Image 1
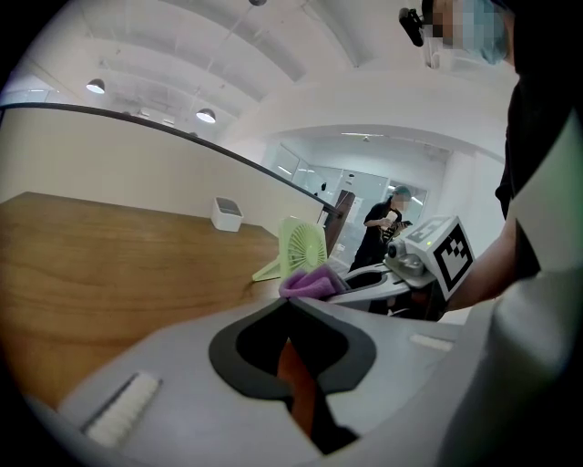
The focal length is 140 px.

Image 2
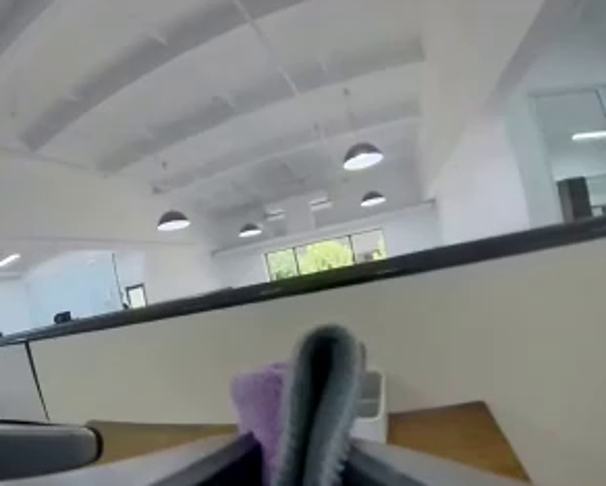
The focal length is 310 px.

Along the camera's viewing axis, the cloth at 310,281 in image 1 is 6.3 inches out.
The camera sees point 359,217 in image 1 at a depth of 125.6 inches.
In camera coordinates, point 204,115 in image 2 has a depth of 172.3 inches.
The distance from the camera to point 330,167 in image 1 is 146.9 inches.
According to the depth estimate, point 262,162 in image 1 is 130.6 inches from the camera.
